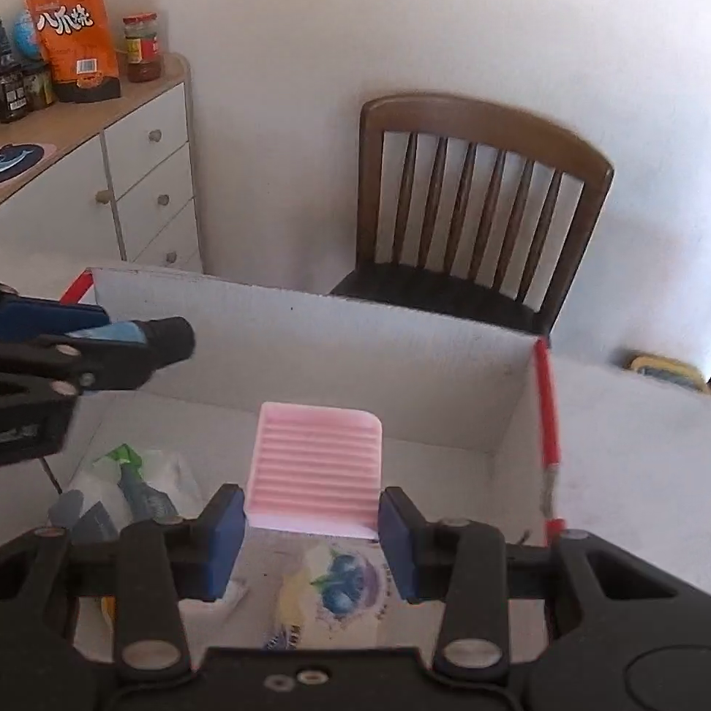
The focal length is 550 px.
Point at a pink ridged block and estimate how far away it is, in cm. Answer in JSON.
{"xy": [315, 477], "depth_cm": 15.5}
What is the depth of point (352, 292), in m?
1.03
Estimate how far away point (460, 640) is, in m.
0.06
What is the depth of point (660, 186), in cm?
85.9
